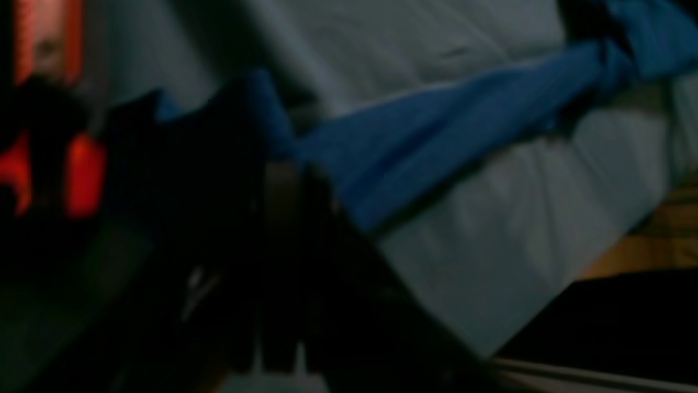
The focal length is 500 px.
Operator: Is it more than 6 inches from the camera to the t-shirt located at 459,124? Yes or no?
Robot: Yes.
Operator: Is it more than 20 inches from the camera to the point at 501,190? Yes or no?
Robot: No.
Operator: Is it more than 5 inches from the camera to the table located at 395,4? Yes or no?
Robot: Yes.
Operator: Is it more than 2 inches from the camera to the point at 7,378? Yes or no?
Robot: Yes.
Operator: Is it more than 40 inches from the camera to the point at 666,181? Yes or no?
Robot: No.
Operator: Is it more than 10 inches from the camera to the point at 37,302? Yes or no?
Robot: No.
